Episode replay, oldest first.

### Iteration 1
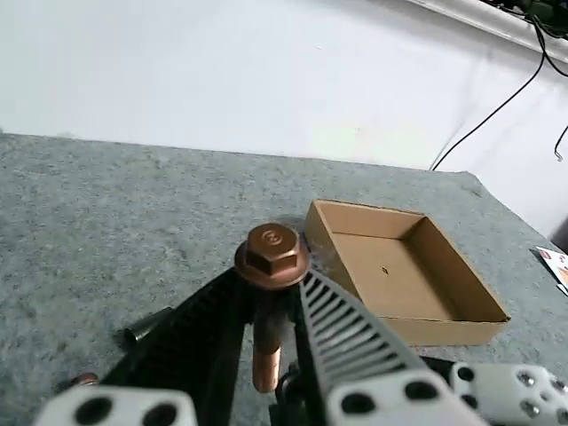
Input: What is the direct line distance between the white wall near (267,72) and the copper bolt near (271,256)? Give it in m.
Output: 0.422 m
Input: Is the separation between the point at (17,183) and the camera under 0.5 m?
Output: Yes
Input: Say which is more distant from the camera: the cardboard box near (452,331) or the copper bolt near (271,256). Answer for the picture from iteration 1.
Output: The cardboard box

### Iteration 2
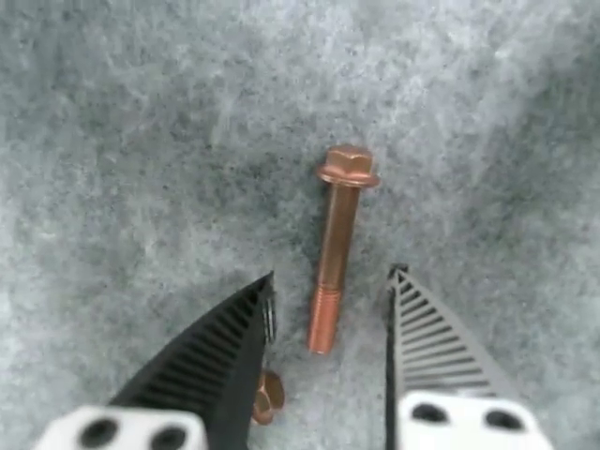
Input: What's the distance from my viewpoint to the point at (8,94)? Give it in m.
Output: 0.147 m
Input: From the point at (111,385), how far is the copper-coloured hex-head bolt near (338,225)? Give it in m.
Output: 0.117 m
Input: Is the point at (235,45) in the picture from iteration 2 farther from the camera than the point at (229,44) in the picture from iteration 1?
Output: No
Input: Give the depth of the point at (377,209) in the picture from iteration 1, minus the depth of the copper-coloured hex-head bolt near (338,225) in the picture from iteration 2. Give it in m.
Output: 0.308 m
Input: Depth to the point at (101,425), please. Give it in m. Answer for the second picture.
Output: 0.074 m
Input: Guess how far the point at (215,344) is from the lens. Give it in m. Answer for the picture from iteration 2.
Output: 0.101 m
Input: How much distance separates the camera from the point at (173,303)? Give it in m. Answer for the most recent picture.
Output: 0.160 m
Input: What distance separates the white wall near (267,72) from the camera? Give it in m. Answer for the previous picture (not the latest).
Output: 0.486 m
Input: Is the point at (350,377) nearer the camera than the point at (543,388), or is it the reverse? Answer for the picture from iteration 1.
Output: The point at (350,377)
